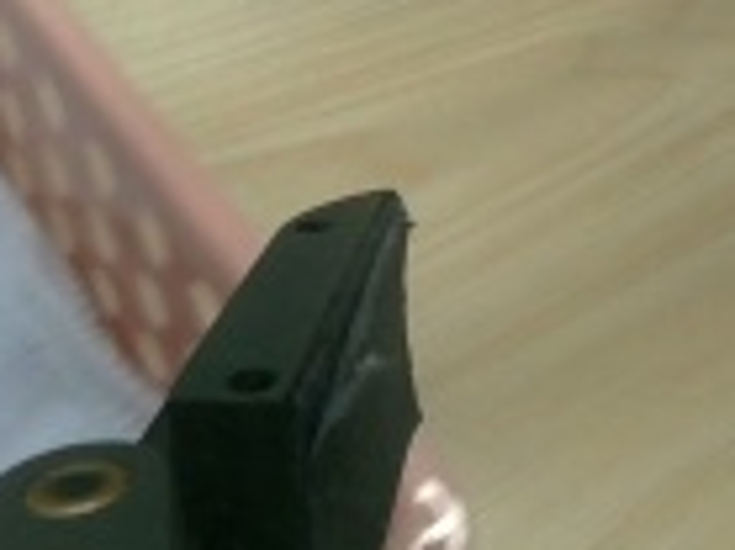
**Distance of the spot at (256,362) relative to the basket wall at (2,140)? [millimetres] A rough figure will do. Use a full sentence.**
The Euclidean distance from the basket wall at (2,140) to the spot at (256,362) measures 156 millimetres.

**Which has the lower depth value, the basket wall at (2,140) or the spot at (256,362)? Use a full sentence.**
Checking the basket wall at (2,140) against the spot at (256,362), the one with less depth is the spot at (256,362).

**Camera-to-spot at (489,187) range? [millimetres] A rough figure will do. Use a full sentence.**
Along the camera's viewing axis, the spot at (489,187) is 276 millimetres out.

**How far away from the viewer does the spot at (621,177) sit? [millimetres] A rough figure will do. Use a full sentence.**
The photo places the spot at (621,177) at a depth of 283 millimetres.

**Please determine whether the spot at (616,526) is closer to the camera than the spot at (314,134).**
Yep

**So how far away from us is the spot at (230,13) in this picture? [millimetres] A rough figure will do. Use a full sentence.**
From the lens, the spot at (230,13) is about 302 millimetres away.

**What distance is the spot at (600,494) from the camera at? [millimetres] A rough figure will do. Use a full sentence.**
Seen from the camera, the spot at (600,494) lies at a depth of 232 millimetres.

